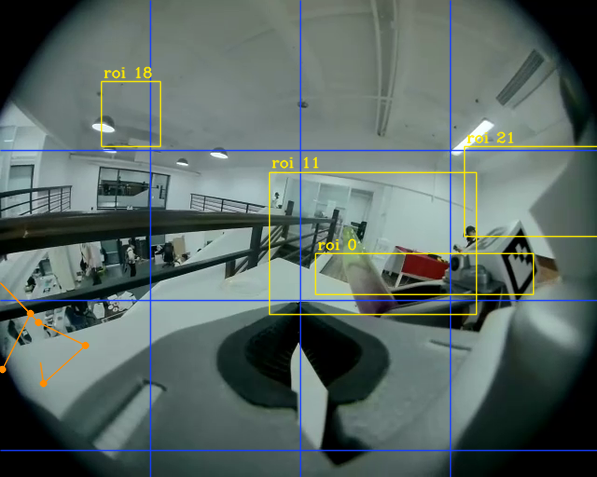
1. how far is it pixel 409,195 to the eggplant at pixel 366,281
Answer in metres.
4.0 meters
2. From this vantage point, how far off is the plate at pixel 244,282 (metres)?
0.6 meters
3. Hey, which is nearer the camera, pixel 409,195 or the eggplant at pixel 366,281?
the eggplant at pixel 366,281
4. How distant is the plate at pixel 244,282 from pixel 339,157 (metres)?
3.9 meters
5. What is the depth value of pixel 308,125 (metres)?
3.5 meters
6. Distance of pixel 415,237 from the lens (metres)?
2.9 meters
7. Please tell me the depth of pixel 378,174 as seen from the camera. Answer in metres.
3.1 meters
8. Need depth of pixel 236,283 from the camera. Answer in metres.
0.5 meters
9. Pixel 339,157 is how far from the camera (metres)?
3.4 meters
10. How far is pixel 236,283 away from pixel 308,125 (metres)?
4.5 meters
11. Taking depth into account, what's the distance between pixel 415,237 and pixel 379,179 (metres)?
1.7 meters
